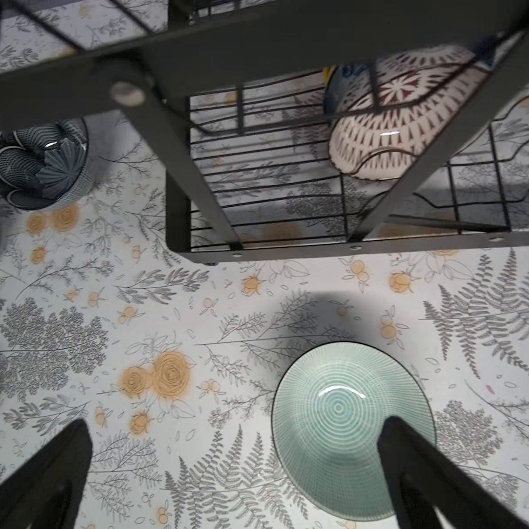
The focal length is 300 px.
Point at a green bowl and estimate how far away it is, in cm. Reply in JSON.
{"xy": [346, 384], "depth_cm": 26.3}
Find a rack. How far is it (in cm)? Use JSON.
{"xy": [261, 199], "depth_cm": 31.2}
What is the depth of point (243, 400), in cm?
28.7
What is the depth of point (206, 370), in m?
0.298
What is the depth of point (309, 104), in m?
0.316
